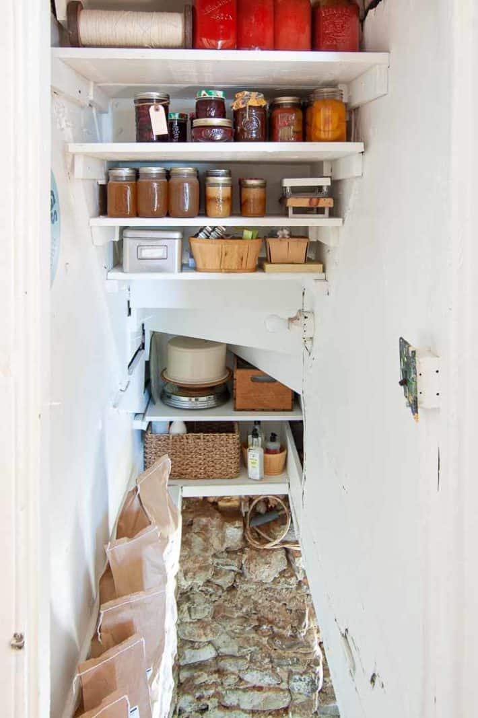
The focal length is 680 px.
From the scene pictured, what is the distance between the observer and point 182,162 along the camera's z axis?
1.98 metres

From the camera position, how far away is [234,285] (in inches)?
86.0

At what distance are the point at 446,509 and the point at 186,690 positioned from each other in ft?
5.54

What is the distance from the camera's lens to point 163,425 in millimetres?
2559

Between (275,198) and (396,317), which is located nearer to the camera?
(396,317)

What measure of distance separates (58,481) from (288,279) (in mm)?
902

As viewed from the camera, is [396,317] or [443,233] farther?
[396,317]

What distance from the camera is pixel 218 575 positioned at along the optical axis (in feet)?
8.15

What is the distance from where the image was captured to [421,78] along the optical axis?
1.08 metres

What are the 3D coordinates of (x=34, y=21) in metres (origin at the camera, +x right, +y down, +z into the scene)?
(-0.22, -0.36, 0.72)

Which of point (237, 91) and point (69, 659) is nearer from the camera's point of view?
point (69, 659)

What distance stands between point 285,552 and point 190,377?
2.40 ft

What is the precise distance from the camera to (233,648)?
2.29 m

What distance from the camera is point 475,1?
2.51 ft

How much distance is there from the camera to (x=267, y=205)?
206cm

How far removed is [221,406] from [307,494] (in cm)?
56

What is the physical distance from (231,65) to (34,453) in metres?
0.99

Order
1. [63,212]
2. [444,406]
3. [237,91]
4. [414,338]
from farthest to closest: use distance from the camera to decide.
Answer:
[237,91], [63,212], [414,338], [444,406]

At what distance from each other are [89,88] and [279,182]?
673 millimetres

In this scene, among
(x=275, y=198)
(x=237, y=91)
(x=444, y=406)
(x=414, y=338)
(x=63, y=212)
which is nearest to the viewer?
(x=444, y=406)

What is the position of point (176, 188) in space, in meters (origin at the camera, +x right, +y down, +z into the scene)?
(-0.15, -0.41, 1.64)

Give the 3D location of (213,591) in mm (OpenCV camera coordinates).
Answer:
(-91, 836, 2455)

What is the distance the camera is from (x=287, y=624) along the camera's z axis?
2.35 m
